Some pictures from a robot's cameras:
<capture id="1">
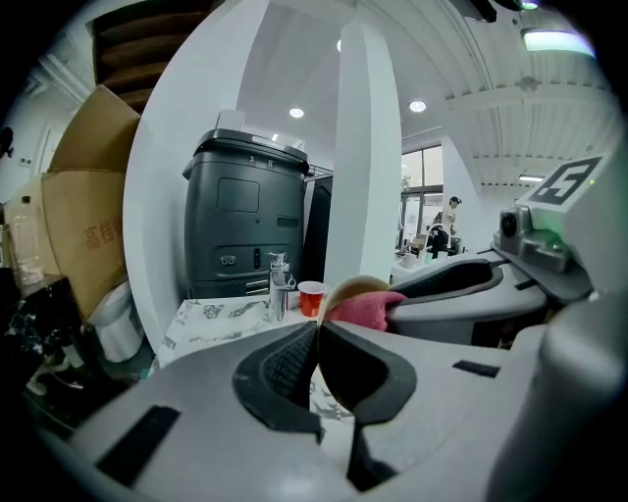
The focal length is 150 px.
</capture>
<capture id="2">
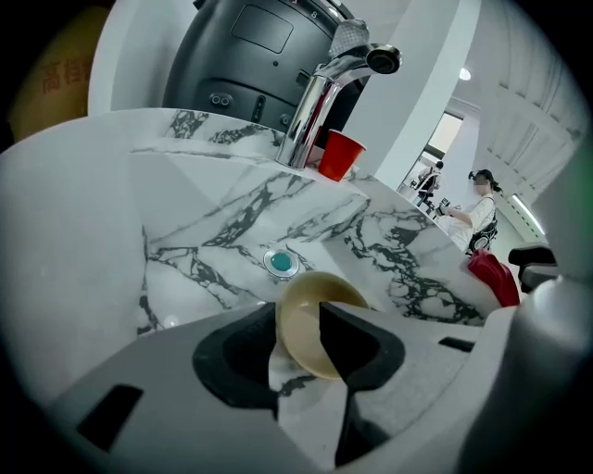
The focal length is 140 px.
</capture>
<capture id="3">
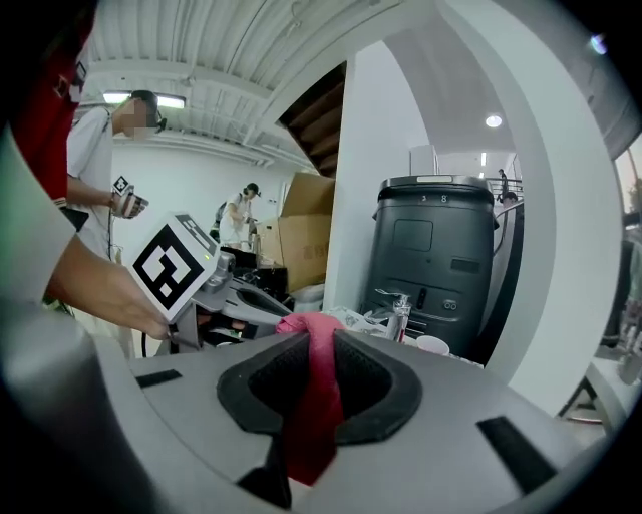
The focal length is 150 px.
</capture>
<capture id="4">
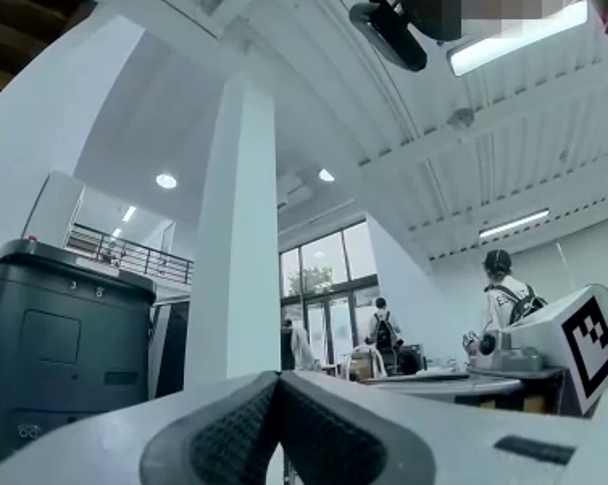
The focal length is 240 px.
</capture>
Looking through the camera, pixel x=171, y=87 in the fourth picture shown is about 222.4 cm away.
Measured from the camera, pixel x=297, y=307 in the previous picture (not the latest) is 114.6 cm away.
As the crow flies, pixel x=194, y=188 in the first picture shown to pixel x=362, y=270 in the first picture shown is 69.9 cm.
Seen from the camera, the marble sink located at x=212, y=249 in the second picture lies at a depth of 19.0 cm.
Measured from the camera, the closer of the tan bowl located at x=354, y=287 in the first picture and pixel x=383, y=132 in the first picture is the tan bowl located at x=354, y=287 in the first picture.
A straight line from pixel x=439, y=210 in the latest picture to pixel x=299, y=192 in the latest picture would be 277.3 cm long.
